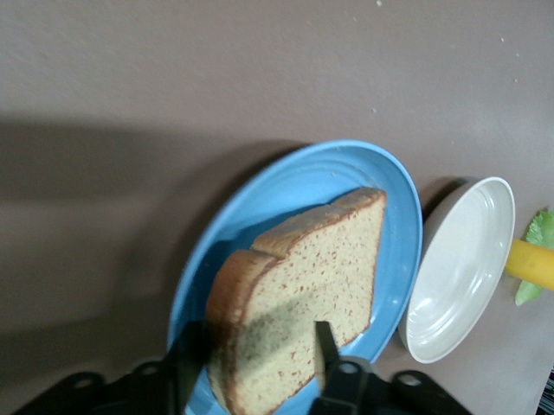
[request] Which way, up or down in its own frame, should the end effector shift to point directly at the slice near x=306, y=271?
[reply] up
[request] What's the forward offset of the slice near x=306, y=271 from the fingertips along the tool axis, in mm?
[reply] 7
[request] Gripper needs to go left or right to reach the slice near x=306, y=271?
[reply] right
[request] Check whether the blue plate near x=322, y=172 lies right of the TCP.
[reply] yes
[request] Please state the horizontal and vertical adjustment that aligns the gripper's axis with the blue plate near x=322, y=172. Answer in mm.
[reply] 35 to the right; 82 up
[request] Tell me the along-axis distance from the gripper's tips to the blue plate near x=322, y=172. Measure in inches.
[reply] 1.4
